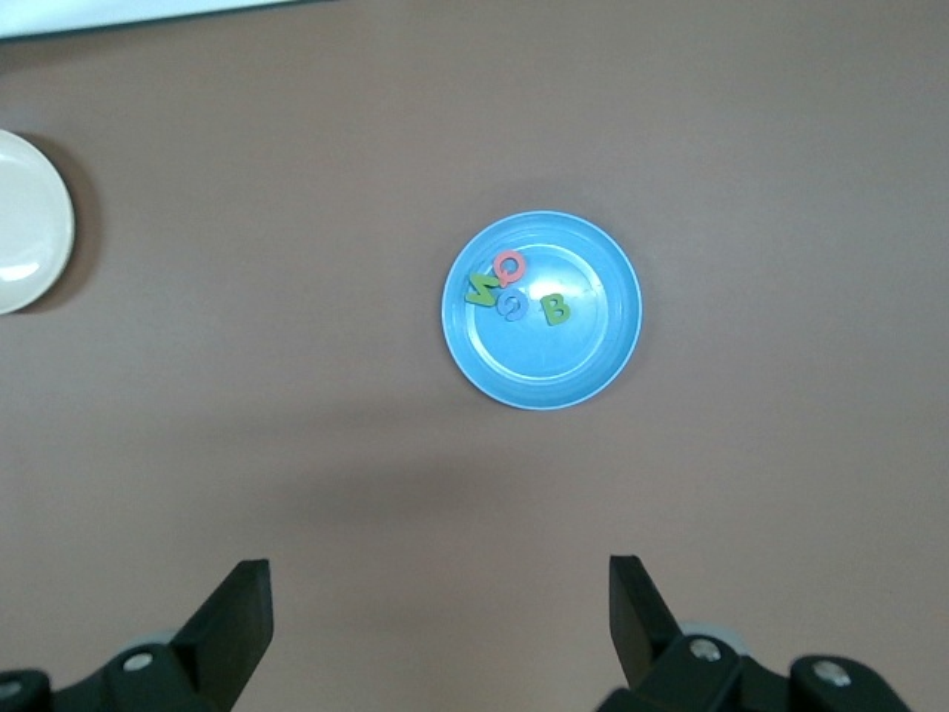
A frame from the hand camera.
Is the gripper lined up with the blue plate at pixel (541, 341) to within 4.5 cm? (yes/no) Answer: No
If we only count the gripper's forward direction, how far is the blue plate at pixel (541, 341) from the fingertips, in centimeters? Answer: 42.9
